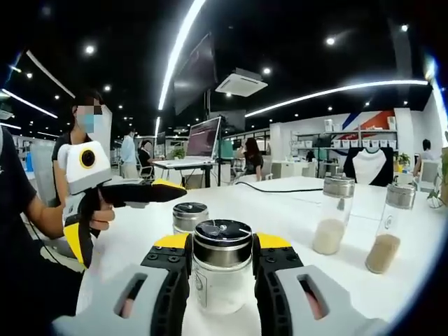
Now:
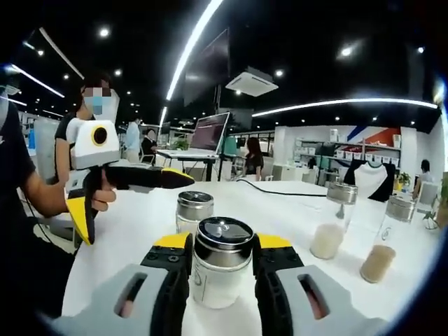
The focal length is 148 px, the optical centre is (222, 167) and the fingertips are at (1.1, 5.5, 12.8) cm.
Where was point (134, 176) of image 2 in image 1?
[128, 192]
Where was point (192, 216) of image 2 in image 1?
[188, 227]
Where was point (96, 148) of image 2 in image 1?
[87, 171]
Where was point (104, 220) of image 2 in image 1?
[107, 238]
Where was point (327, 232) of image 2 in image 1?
[328, 227]
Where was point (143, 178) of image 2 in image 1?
[136, 193]
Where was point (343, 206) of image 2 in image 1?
[342, 199]
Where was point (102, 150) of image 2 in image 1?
[93, 172]
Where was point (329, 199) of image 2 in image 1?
[326, 194]
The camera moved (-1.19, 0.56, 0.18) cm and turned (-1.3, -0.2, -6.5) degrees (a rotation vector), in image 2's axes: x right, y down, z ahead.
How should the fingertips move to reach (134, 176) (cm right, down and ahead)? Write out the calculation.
Same point in image 1: (128, 192)
Lens distortion: too large to triangulate
Estimated depth: about 17.3 cm
Right of the camera: about -11.7 cm
Down from the camera: about 1.1 cm
From the fingertips = (right, down, depth) - fingertips = (-11.7, 1.1, 17.3) - (1.1, 5.5, 12.8) = (-12.8, -4.4, 4.5) cm
Between the fingers? no
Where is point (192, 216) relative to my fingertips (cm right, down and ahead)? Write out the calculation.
Same point in image 1: (188, 227)
Lens distortion: small
With the camera's turn undone = (188, 227) rotated by (1.3, 0.2, 6.5) degrees = (183, 219)
Disparity in x = 183 - 192 = -9 px, too small to triangulate
Estimated depth: about 15.0 cm
Right of the camera: about -3.1 cm
Down from the camera: about 5.2 cm
From the fingertips = (right, down, depth) - fingertips = (-3.1, 5.2, 15.0) - (1.1, 5.5, 12.8) = (-4.2, -0.3, 2.2) cm
Between the fingers? no
